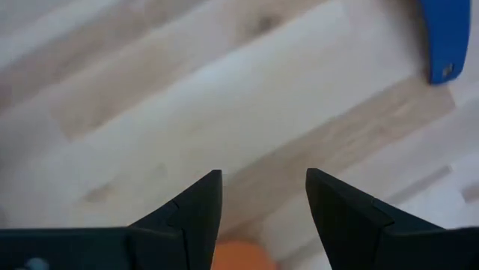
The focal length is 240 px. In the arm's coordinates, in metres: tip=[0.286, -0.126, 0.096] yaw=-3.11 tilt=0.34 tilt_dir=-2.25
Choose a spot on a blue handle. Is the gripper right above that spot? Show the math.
Blue handle: pixel (447, 37)
Going straight down, the gripper lands at: (228, 151)
Error right in the picture: about 0.173 m
Error up in the picture: about 0.091 m
Picture right, in the arm's axes = (cos(yaw), sin(yaw)) = (cos(-3.11), sin(-3.11)) = (-1.000, -0.032)
Picture up, in the arm's axes = (-sin(yaw), cos(yaw)) = (0.032, -1.000)
Move = error right * picture right + error up * picture up = 0.173 * (-1.000, -0.032) + 0.091 * (0.032, -1.000) = (-0.170, -0.097) m
Target = tip + move = (0.286, -0.126) + (-0.170, -0.097) = (0.116, -0.223) m
Distance to move = sqrt((-0.170)^2 + (-0.097)^2) = 0.196 m
Lined up (within 0.02 m)? 0.196 >= 0.02, so no
